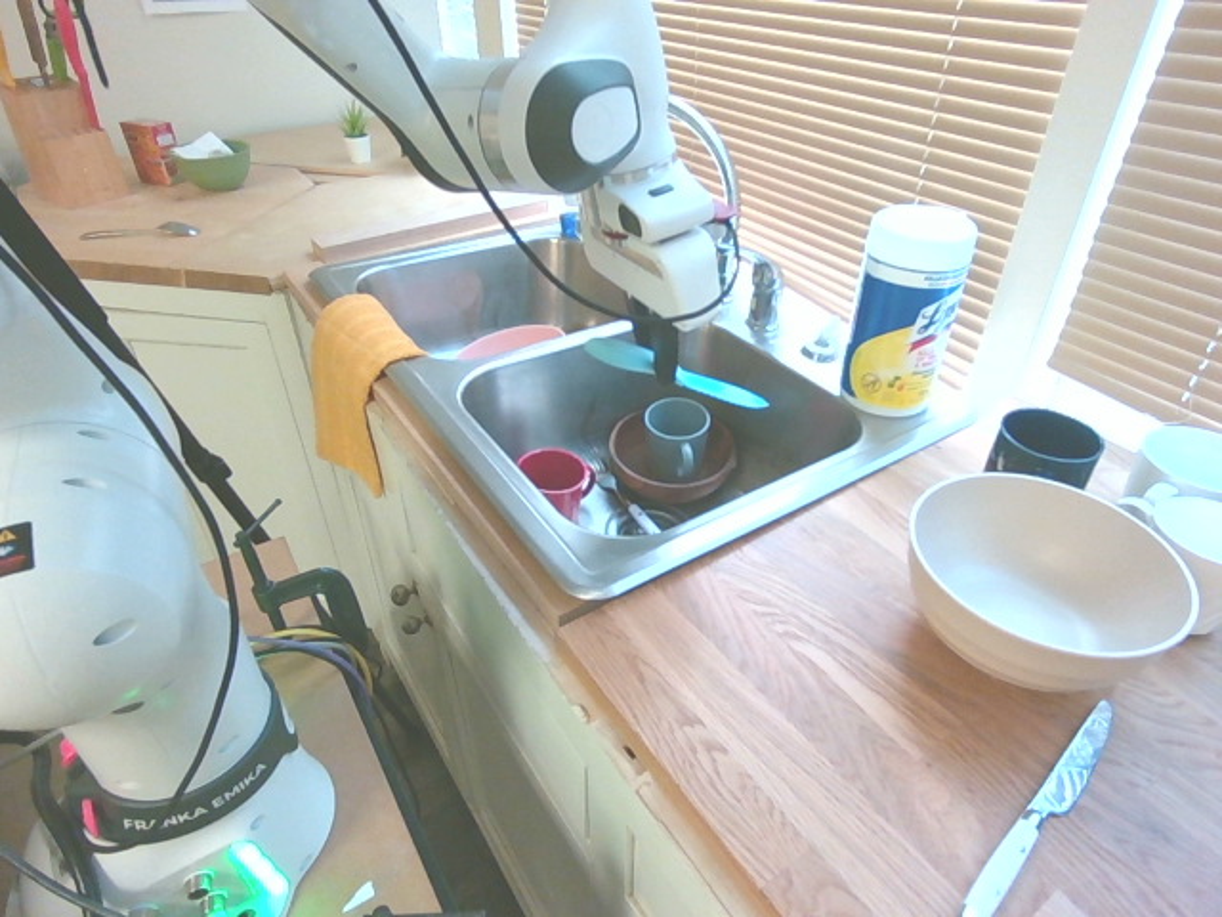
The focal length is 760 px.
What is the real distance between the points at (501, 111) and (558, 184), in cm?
5.9
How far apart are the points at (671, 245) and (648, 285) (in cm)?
7.3
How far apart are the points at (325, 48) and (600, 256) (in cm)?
32.0
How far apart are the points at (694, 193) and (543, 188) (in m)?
0.125
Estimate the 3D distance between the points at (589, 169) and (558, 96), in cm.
5.1
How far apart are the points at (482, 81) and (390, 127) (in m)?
0.083
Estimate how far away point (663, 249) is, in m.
0.590
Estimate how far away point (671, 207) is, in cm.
58.2
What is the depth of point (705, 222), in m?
0.604
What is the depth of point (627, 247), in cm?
67.4
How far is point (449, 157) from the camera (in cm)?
55.7
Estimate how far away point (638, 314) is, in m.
0.731
